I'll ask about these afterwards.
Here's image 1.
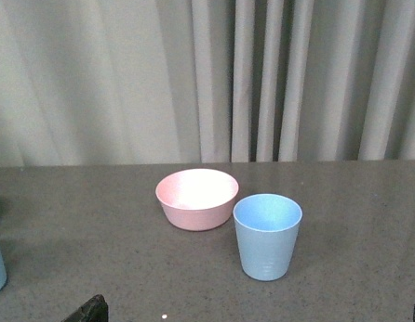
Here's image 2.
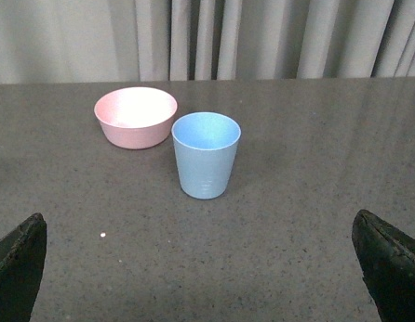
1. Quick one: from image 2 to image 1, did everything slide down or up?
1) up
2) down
2)
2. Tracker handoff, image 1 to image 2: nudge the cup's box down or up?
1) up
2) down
1)
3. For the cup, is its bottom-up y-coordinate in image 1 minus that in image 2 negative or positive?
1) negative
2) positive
1)
